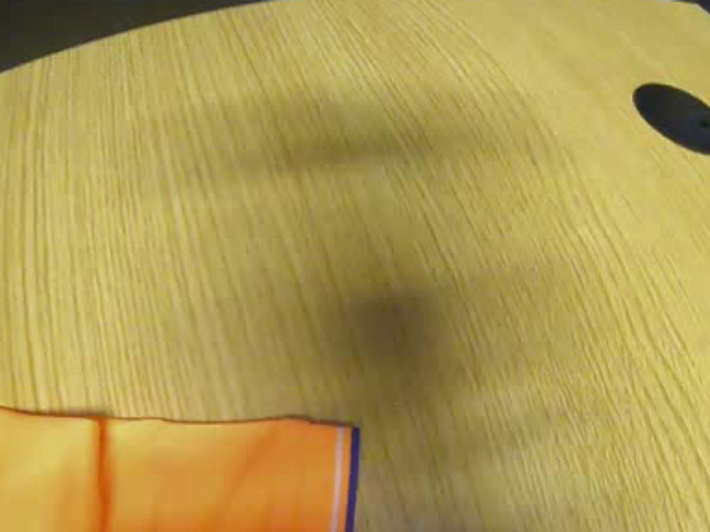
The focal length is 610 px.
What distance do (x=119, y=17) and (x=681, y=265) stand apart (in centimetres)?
29.0

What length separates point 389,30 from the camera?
27.8 cm

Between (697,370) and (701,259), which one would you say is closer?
(697,370)

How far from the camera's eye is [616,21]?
0.300m

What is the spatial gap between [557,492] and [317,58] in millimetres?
227

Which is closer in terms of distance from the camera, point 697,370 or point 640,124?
point 697,370

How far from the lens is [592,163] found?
0.230 m

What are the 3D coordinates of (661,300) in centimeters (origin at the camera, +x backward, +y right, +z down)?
(-19.4, 10.9, 0.7)

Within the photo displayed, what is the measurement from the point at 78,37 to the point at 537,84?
22.9 centimetres

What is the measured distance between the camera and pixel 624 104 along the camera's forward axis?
0.254 meters

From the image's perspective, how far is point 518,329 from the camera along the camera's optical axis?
186mm

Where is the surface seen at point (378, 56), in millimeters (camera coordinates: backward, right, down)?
(-265, 12, -114)

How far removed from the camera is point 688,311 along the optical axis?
192 mm

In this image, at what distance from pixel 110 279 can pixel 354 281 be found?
8.5cm

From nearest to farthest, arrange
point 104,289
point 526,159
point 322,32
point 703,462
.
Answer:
point 703,462 → point 104,289 → point 526,159 → point 322,32

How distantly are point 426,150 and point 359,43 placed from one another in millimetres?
86

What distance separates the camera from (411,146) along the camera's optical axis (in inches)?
9.09

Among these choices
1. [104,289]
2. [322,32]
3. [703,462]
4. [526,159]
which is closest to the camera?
[703,462]

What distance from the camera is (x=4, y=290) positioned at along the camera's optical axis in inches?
7.76

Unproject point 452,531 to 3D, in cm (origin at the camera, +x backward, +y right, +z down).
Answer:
(-14.9, 2.9, 8.2)

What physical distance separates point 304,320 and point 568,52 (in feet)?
0.698

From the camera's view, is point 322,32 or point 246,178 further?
point 322,32

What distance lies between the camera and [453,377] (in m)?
0.176
